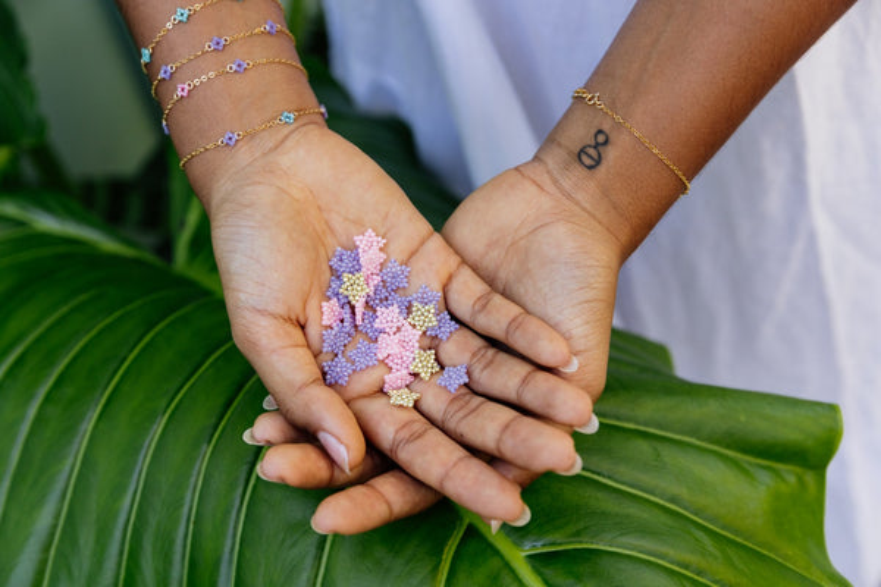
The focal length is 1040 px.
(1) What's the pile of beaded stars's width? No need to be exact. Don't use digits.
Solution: Five centimetres.
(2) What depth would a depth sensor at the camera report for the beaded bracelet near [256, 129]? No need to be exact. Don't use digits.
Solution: Thirty-nine centimetres.
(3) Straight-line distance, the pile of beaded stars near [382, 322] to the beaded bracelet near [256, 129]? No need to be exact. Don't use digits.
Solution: Nine centimetres.
